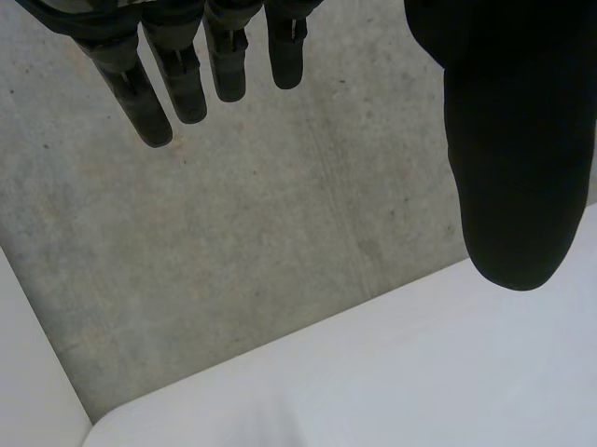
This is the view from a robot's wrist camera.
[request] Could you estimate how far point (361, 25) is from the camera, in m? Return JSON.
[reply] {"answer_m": 0.68}
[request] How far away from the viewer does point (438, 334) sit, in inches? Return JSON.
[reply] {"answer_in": 22}
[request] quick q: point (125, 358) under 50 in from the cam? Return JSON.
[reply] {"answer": true}
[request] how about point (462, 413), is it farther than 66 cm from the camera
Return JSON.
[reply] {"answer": false}
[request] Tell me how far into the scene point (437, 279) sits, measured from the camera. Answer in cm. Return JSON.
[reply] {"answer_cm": 74}
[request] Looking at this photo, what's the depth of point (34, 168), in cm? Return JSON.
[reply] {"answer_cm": 60}
